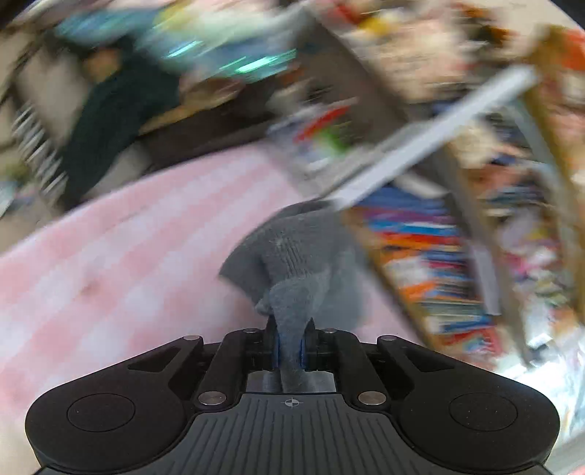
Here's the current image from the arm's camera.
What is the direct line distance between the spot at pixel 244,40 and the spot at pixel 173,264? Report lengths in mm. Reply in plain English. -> Measured point to point, the spot at pixel 244,40 and the spot at pixel 173,264 are 357 millimetres apart.
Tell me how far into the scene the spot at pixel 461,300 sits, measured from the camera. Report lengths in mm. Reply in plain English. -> Measured from the camera, the spot at pixel 461,300 is 696 millimetres away.
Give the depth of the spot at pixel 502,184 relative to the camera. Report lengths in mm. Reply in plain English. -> The distance between the lens and the spot at pixel 502,184 is 478 millimetres.
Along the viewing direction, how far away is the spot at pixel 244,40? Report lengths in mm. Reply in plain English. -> The camera is separated from the spot at pixel 244,40 by 327 millimetres.
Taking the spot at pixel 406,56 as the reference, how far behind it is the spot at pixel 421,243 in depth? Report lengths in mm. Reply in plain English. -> Depth-wise, the spot at pixel 421,243 exceeds the spot at pixel 406,56 by 260 millimetres.
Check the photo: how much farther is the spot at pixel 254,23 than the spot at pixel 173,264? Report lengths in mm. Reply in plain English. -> Compared with the spot at pixel 173,264, the spot at pixel 254,23 is farther from the lens by 89 millimetres.
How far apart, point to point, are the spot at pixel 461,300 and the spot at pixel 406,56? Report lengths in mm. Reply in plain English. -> Measured in 3D, the distance from the spot at pixel 461,300 to the spot at pixel 406,56 is 670 millimetres.
